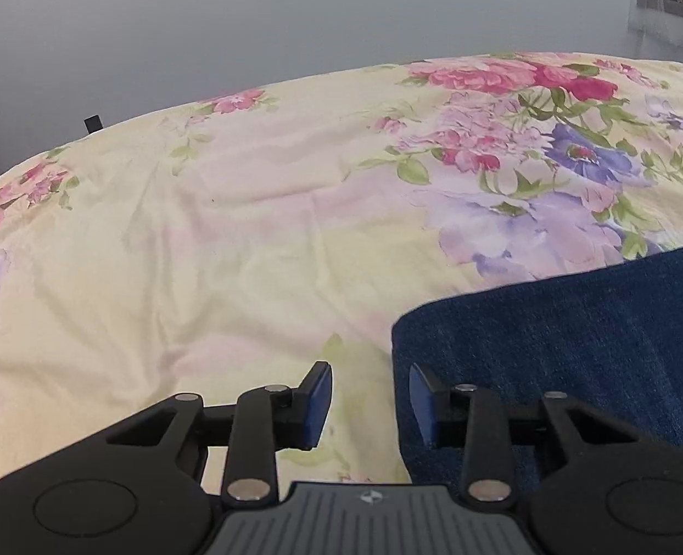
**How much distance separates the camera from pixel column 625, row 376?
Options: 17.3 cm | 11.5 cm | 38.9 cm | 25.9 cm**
17.3 cm

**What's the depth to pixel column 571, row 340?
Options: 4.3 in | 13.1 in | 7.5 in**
7.5 in

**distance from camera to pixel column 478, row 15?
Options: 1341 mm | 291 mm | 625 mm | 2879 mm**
1341 mm

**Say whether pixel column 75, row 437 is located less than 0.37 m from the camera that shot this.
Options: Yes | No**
Yes

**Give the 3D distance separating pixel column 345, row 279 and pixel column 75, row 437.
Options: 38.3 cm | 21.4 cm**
21.4 cm

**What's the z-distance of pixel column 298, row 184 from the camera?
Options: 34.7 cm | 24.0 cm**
34.7 cm

